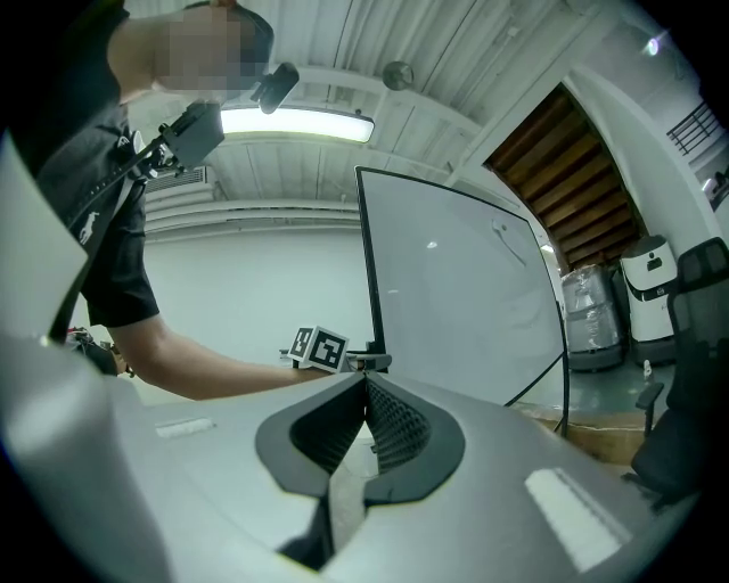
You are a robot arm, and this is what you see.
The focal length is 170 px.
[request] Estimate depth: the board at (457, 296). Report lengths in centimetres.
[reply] 49.5
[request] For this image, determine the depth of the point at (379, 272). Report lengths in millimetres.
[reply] 438
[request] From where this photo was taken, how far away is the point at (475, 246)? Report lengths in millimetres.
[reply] 593
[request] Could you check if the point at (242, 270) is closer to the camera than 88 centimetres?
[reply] no
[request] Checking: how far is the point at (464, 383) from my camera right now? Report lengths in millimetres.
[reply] 415
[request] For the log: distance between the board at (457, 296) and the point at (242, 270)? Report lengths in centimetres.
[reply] 229.9
